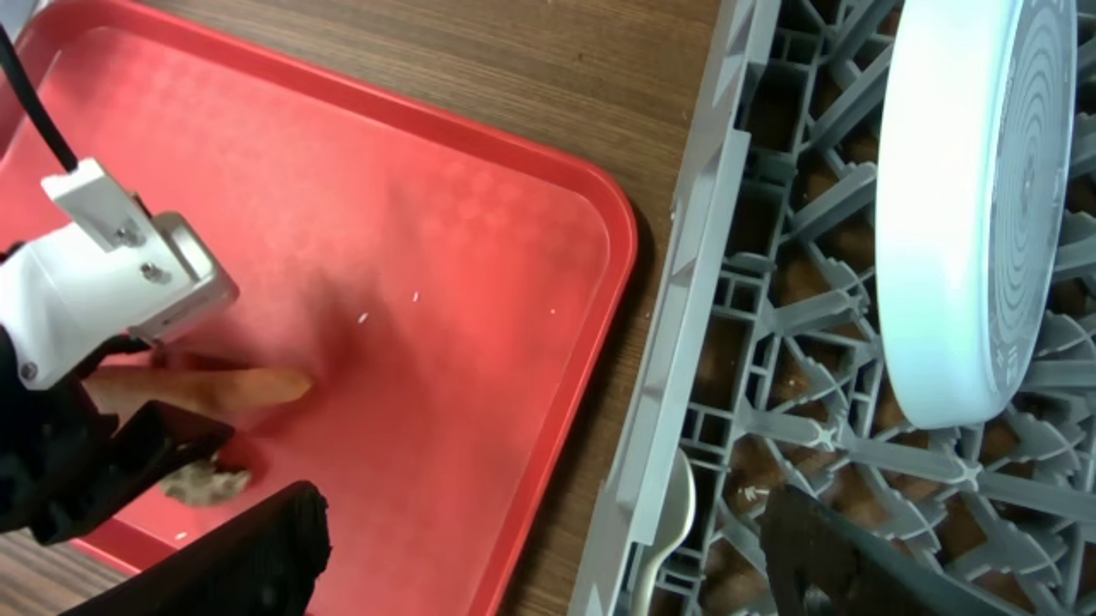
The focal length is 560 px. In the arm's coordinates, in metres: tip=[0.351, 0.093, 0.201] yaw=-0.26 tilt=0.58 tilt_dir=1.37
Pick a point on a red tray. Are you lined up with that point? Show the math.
Red tray: pixel (367, 204)
Where the gripper would land: (559, 430)
Gap right in the picture ≈ -0.114 m
Gap up in the picture ≈ 0.128 m
Picture right, in the arm's axes = (cos(yaw), sin(yaw)) = (cos(-0.26), sin(-0.26)) = (0.966, -0.257)
Picture up, in the arm's axes = (-sin(yaw), cos(yaw)) = (0.257, 0.966)
Move = gap right × picture right + gap up × picture up = -0.114 × (0.966, -0.257) + 0.128 × (0.257, 0.966) = (-0.077, 0.153) m
Target = tip + move = (0.351, 0.093) + (-0.077, 0.153) = (0.274, 0.246) m
Distance to move = √((-0.077)² + 0.153²) = 0.171 m
Lined up (within 0.02 m)? 0.171 ≥ 0.02, so no
